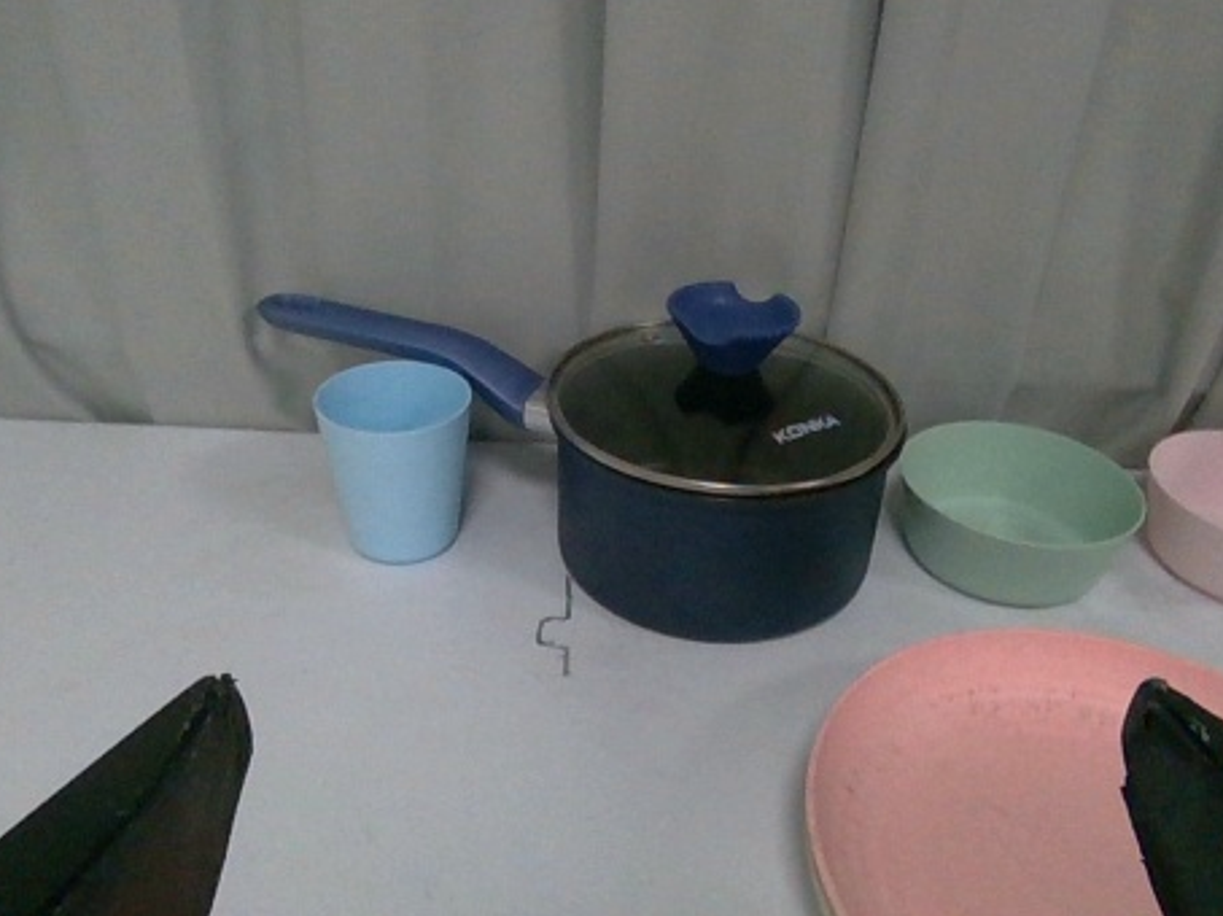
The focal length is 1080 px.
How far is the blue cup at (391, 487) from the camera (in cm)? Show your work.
Physical size ≈ 10.2 cm
Endpoints: (391, 362), (391, 561)
Size in the image = 561 − 362 = 199 px
Distance = focal length × physical size / size in the image = 1080 × 10.2 / 199 = 55.4 cm
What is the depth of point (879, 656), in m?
0.501
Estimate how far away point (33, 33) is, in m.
0.519
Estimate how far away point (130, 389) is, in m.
0.648
